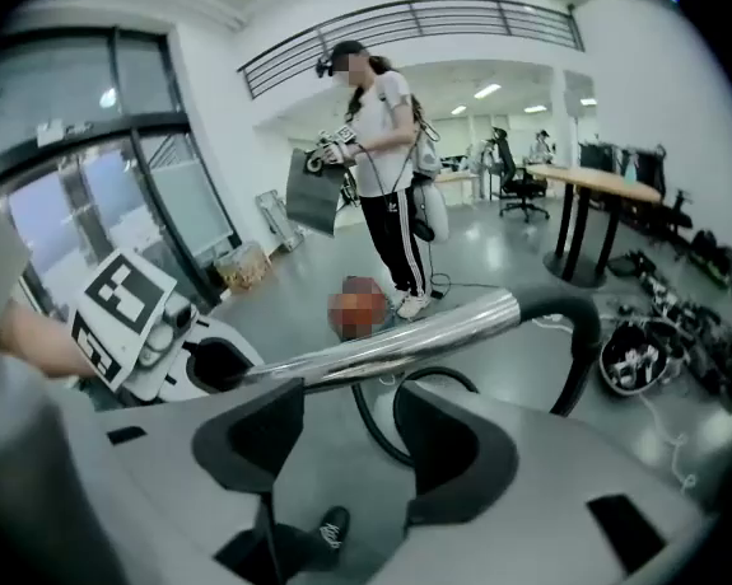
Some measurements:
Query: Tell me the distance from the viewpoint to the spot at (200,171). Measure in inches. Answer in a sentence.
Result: The spot at (200,171) is at a depth of 75.4 inches.
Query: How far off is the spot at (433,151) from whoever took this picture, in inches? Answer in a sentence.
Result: The spot at (433,151) appears at a camera distance of 30.7 inches.
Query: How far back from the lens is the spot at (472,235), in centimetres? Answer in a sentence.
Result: The spot at (472,235) has a depth from the camera of 200.4 centimetres.
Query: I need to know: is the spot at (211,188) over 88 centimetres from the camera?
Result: Yes.
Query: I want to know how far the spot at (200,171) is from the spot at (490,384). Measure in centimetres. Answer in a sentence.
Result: From the spot at (200,171) to the spot at (490,384) it is 387.3 centimetres.
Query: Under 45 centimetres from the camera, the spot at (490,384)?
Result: No.
